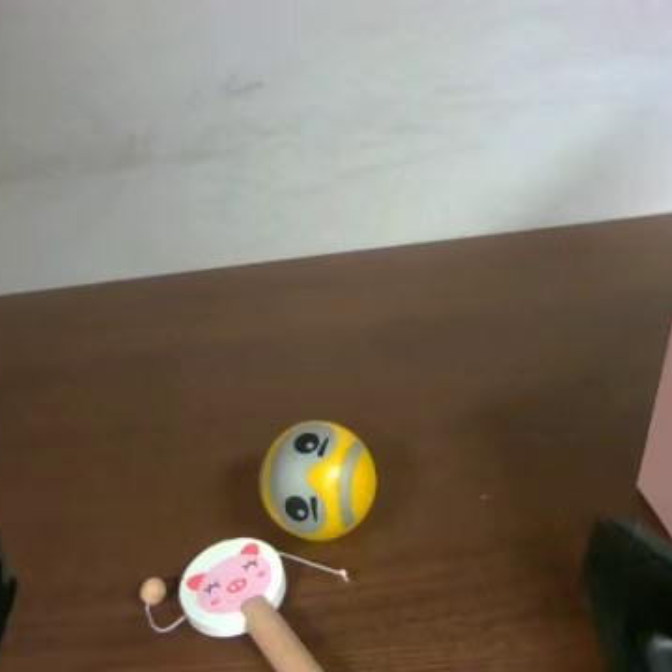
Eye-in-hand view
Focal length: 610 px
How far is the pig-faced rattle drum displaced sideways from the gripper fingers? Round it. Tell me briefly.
Something like 3 cm left.

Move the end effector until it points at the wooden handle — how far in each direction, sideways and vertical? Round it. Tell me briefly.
The offset is 1 cm left and 15 cm down.

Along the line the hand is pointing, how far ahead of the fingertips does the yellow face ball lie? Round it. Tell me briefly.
16 cm along the approach axis.

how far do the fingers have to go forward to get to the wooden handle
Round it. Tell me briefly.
10 cm or so.

